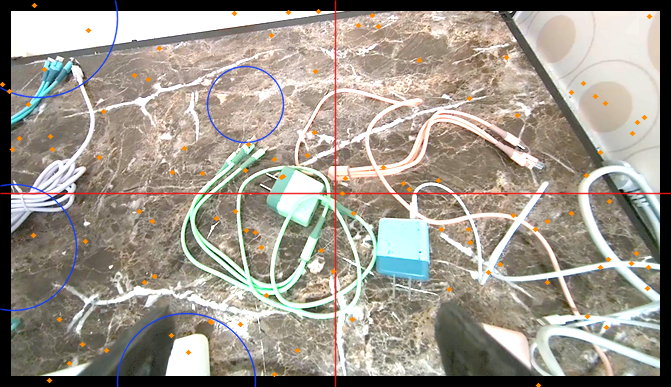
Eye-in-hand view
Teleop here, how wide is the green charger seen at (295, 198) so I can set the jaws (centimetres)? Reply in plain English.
Just about 5 centimeters.
